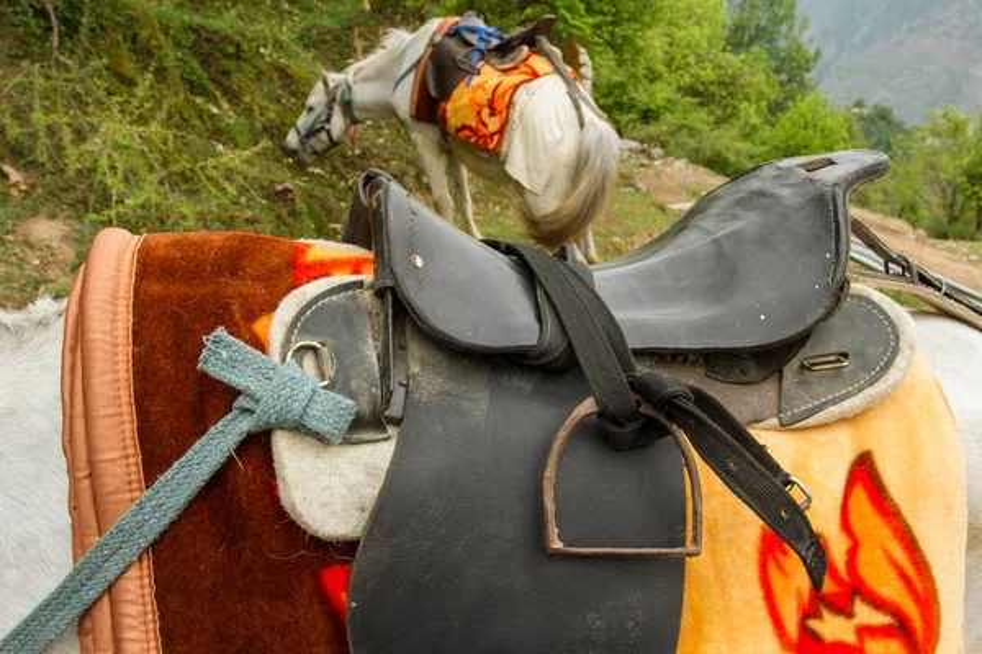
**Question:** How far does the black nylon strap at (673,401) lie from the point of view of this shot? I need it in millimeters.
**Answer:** 704 mm

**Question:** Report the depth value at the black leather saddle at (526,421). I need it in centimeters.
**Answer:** 72.3 cm

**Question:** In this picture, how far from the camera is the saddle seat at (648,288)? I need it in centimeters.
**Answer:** 80.4 cm

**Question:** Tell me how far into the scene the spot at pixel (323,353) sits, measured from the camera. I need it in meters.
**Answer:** 0.718 m

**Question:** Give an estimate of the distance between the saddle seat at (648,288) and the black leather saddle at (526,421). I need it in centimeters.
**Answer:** 18.2 cm

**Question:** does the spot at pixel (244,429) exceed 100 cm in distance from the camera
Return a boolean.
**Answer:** false

